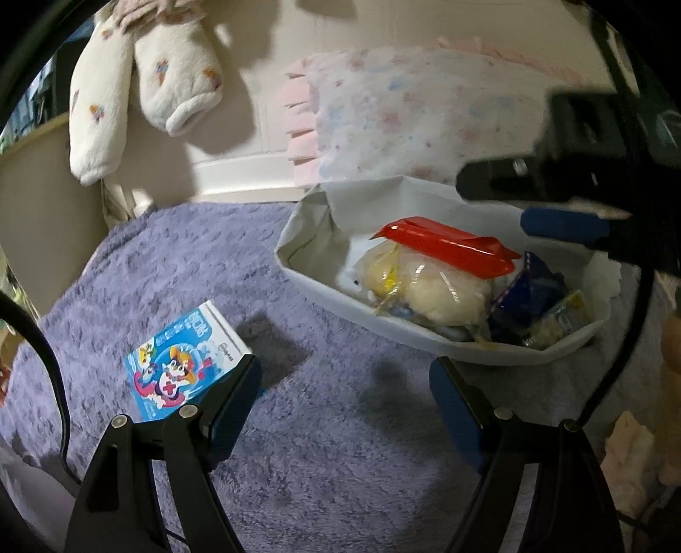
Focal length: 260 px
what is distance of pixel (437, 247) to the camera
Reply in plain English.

That's 17.2 cm.

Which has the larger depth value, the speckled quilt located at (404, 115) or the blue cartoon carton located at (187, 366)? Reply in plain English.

The farther one is the speckled quilt.

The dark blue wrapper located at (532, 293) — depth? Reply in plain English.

I'd say 20.9 cm.

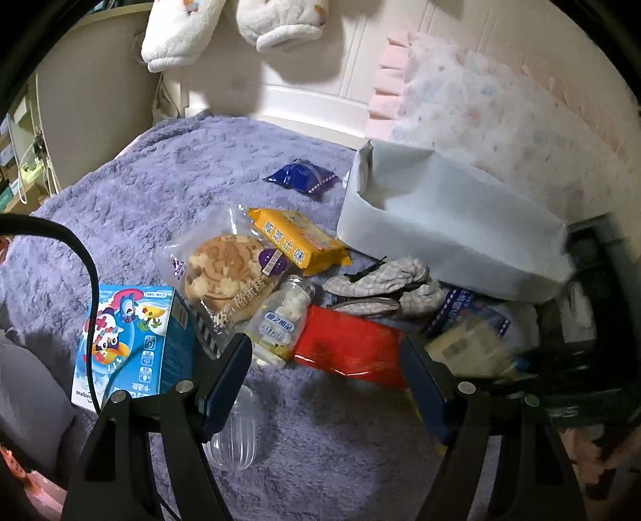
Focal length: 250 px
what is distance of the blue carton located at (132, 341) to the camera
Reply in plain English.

That's 11.7 cm.

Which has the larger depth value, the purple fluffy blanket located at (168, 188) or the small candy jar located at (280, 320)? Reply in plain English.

The farther one is the purple fluffy blanket.

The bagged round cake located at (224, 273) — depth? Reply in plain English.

I'd say 19.2 cm.

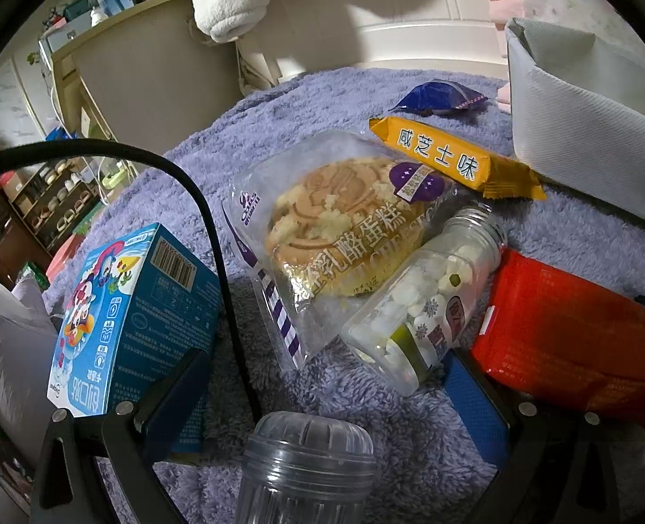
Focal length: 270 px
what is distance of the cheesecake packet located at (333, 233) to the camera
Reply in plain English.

That's 10.9 cm.

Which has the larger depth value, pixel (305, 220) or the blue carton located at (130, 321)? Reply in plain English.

The farther one is pixel (305, 220).

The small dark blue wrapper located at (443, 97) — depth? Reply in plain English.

I'd say 18.9 cm.

